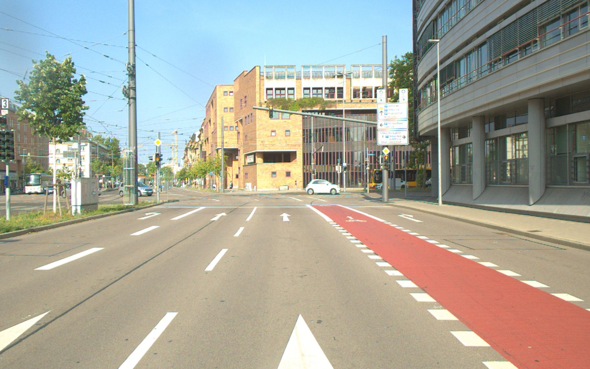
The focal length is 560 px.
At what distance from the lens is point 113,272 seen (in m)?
9.20

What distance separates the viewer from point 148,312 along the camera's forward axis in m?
6.64

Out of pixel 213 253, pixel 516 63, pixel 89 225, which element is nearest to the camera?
pixel 213 253

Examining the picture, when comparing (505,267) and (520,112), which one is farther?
(520,112)

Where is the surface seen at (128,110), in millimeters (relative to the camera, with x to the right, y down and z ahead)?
(-10787, -4534, 36241)

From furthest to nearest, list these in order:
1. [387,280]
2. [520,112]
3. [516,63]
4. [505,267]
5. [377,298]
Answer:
1. [520,112]
2. [516,63]
3. [505,267]
4. [387,280]
5. [377,298]

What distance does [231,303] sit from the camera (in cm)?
700

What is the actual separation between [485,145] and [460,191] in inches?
156

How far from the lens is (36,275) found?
8.93 m

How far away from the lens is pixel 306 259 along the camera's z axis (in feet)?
36.4

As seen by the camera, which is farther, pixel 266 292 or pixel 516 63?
pixel 516 63

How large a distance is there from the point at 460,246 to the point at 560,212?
8.07m

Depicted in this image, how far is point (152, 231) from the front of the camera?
1647cm

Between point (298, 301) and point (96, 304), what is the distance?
2514 millimetres

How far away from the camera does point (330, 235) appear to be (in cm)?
1618

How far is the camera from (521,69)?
836 inches

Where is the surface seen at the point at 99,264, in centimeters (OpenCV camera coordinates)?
(-351, 138, 1006)

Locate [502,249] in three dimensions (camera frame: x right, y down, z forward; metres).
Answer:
(4.74, 1.42, 12.73)

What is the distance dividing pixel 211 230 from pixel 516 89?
1304 centimetres

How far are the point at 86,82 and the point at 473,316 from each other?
18.6 metres

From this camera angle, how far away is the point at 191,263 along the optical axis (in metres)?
10.3

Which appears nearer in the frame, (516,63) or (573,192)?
(573,192)

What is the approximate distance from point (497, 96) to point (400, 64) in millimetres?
36599
